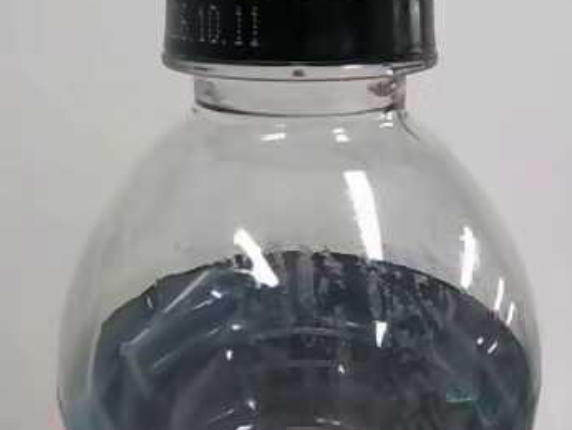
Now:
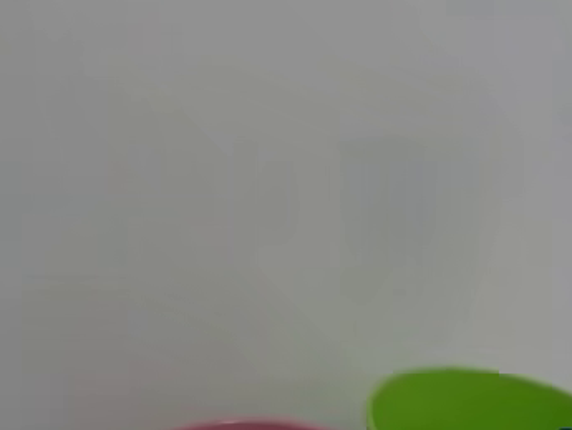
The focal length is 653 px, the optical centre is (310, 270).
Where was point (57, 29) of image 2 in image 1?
[12, 119]
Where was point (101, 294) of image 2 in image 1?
[23, 337]
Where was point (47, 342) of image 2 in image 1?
out of view
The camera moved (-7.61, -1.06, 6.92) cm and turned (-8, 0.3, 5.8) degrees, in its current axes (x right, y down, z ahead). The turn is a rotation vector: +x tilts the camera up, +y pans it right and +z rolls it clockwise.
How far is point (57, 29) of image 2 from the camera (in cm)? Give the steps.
Match in image 1: (12, 119)
Lens distortion: small
Corrected for the turn = (12, 119) rotated by (8, -0.3, -5.8) degrees = (-23, 52)
Parallax in x = -23 - 57 = -80 px
Pixels from centre = -23 - 310 = -333 px
Depth = (focal length * move right - pixels from centre * move ahead) / parallax = (653 * (-7.61) - (-333) * 6.92) / (-80) = (-4969.33 - (-2304.36)) / (-80) = -2664.97 / (-80) = 33.3 cm
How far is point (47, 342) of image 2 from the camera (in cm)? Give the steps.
Match in image 1: out of view, so can't triangulate
Depth by eye: about 37.1 cm
